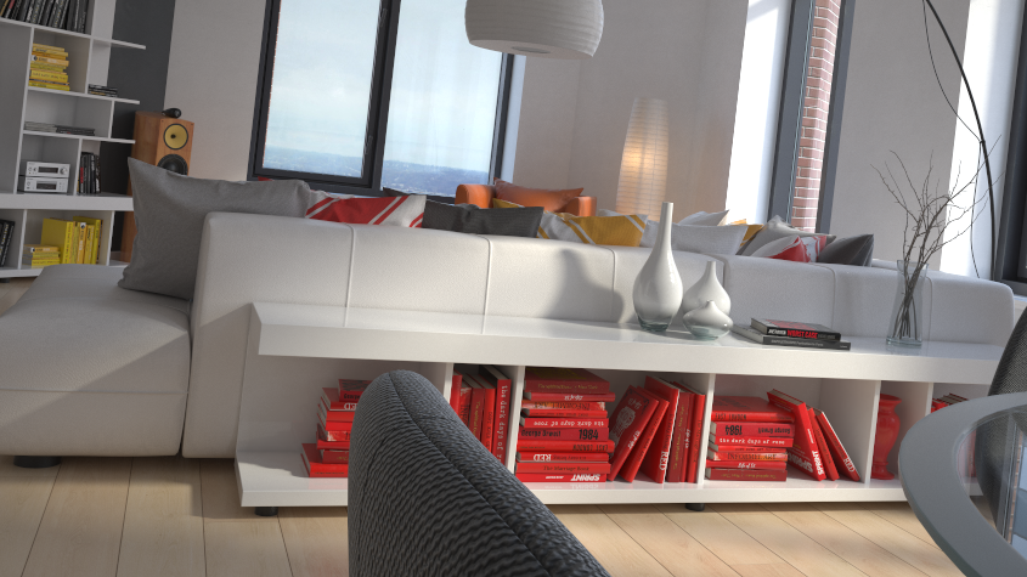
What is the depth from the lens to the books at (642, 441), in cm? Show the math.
Edge pixels: (645, 389), (632, 482)
Physical size across the view ≈ 28.1 cm
Apparent size = √((645 − 632)² + (482 − 389)²) = 94 px
Focal length ≈ 1080 px
Distance from the camera = focal length × physical size ÷ apparent size = 1080 × 28.1 ÷ 94 = 322.9 cm
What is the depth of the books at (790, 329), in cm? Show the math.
Edge pixels: (750, 325), (840, 334)
Physical size across the view ≈ 28.8 cm
Apparent size = √((840 − 750)² + (334 − 325)²) = 90 px
Distance from the camera = focal length × physical size ÷ apparent size = 1080 × 28.8 ÷ 90 = 345.6 cm
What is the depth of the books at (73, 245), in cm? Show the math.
Edge pixels: (75, 225), (72, 263)
Physical size across the view ≈ 22.5 cm
Apparent size = √((75 − 72)² + (263 − 225)²) = 38 px
Distance from the camera = focal length × physical size ÷ apparent size = 1080 × 22.5 ÷ 38 = 639.5 cm
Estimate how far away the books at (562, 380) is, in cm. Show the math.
Edge pixels: (524, 379), (608, 382)
Physical size across the view ≈ 24.7 cm
Apparent size = √((608 − 524)² + (382 − 379)²) = 84 px
Distance from the camera = focal length × physical size ÷ apparent size = 1080 × 24.7 ÷ 84 = 317.6 cm
